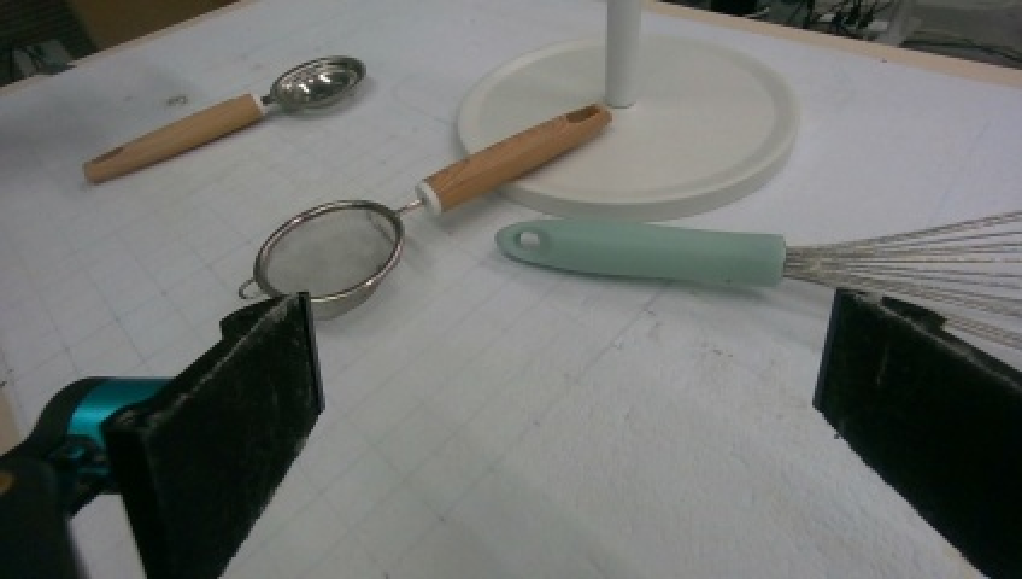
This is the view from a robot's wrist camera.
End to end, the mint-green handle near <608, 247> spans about 12.4 centimeters.
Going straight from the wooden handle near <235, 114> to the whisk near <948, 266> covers 42.8 centimeters.
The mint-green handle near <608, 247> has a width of 2.4 centimeters.
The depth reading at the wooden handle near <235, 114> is 37.0 centimeters.
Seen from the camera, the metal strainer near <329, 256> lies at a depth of 27.5 centimeters.
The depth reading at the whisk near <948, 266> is 22.7 centimeters.
